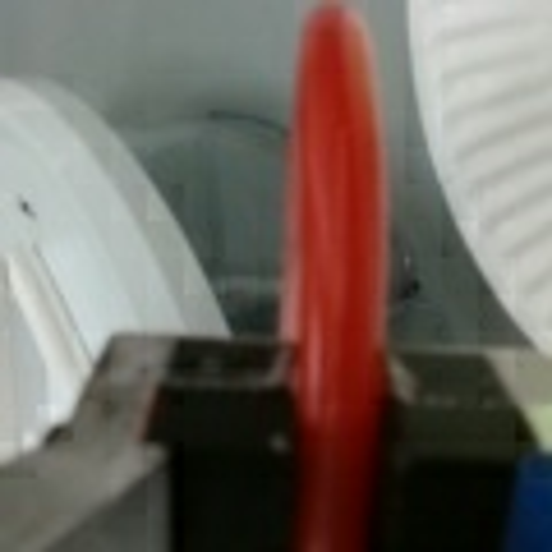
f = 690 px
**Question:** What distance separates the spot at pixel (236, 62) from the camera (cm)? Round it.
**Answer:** approximately 26 cm

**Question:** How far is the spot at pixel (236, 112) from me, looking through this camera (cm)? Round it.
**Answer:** approximately 26 cm

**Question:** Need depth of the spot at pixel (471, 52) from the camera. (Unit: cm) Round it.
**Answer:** approximately 16 cm

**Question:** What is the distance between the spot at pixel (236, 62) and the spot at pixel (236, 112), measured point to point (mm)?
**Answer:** approximately 18 mm

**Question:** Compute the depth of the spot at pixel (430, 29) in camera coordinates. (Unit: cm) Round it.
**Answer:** approximately 17 cm

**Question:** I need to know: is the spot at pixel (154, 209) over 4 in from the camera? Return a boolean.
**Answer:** true

